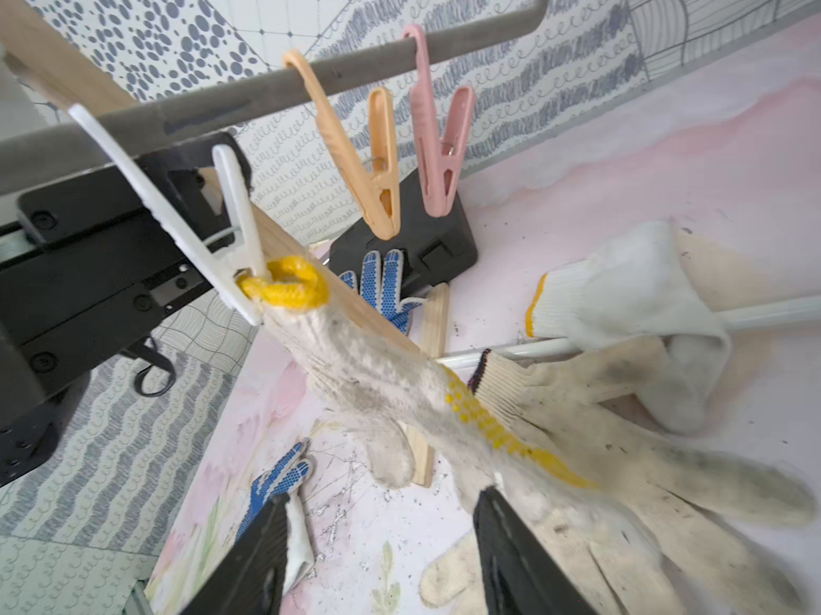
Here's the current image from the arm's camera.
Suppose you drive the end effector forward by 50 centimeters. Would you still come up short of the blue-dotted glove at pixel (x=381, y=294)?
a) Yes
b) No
b)

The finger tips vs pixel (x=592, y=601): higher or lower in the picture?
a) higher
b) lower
a)

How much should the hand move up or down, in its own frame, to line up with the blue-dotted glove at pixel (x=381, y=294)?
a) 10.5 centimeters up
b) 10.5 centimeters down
b)

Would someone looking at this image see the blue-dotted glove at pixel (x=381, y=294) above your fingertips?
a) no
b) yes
b)

